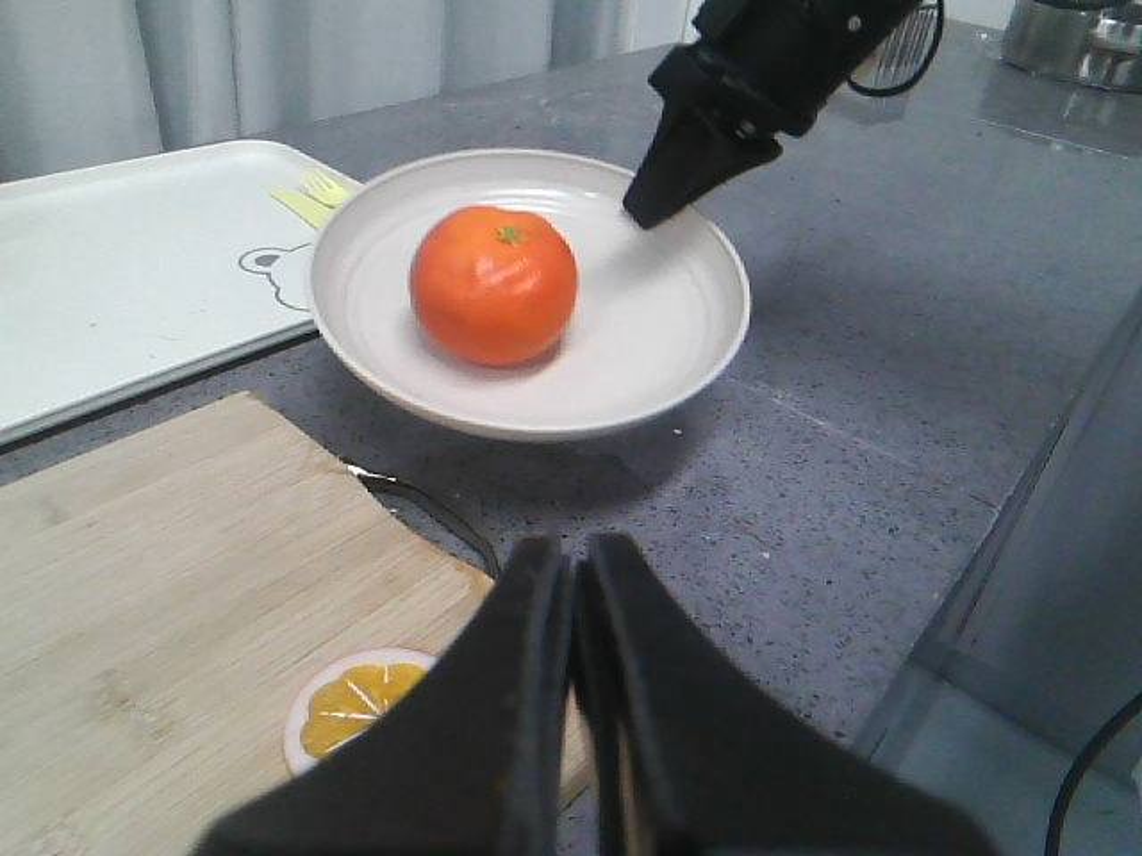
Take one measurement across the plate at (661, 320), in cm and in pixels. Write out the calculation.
True span ≈ 19.1 cm
Opposite edges: (309, 295), (748, 295)
Span in pixels = 748 - 309 = 439 px
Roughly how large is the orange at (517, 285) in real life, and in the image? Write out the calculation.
True span ≈ 7.1 cm
Opposite edges: (411, 285), (577, 285)
Span in pixels = 577 - 411 = 166 px
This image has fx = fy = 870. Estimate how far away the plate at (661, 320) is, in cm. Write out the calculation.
Depth = focal length × true span / span in pixels = 870 × 19.1 / 439 = 37.9 cm
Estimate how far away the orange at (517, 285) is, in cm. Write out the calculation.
Depth = focal length × true span / span in pixels = 870 × 7.1 / 166 = 37.2 cm
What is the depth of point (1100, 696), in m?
1.17
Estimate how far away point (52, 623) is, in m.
0.30
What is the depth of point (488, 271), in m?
0.36
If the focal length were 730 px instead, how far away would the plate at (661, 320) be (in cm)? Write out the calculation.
Depth = focal length × true span / span in pixels = 730 × 19.1 / 439 = 31.8 cm
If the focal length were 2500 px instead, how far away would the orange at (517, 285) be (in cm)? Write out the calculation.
Depth = focal length × true span / span in pixels = 2500 × 7.1 / 166 = 106.9 cm
